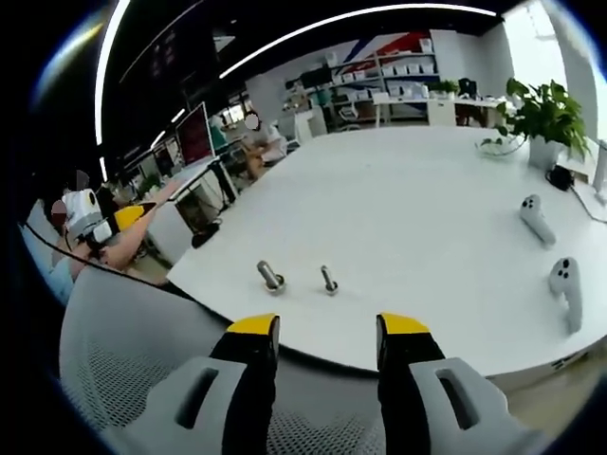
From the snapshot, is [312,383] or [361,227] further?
[361,227]

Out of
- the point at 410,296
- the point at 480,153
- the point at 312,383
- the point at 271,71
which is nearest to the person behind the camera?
the point at 312,383

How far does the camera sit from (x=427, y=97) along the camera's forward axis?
7.662ft

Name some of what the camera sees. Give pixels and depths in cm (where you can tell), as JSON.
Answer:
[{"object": "white table", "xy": [408, 199], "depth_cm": 44.4}, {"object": "thicker threaded stud", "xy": [270, 277], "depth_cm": 33.2}, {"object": "potted plant", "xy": [542, 114]}]

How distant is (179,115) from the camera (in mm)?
3868

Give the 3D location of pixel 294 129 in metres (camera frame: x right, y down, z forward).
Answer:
(-0.307, -1.338, 2.474)

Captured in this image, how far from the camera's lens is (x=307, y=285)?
0.335m

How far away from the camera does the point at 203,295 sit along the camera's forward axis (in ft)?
1.260

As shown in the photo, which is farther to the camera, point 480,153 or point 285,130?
point 285,130

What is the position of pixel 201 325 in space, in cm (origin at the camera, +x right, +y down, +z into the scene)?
(-22.5, 19.0, 31.0)

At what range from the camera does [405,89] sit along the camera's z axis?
3.869 meters

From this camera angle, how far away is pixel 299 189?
2.159 ft

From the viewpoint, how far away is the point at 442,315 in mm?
217

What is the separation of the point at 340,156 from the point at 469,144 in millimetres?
589

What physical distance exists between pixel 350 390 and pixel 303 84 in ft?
14.901

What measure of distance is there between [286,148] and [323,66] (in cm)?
394.5

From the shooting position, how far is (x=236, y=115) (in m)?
4.803

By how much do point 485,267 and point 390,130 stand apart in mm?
973
